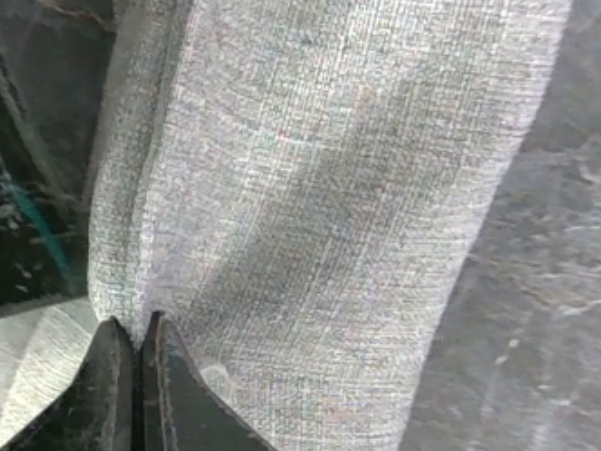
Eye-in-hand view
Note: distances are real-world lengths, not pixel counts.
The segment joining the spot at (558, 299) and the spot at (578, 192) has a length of 1.0 in.
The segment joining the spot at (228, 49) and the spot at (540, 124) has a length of 3.1 in.
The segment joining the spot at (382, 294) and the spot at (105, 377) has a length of 2.6 in.
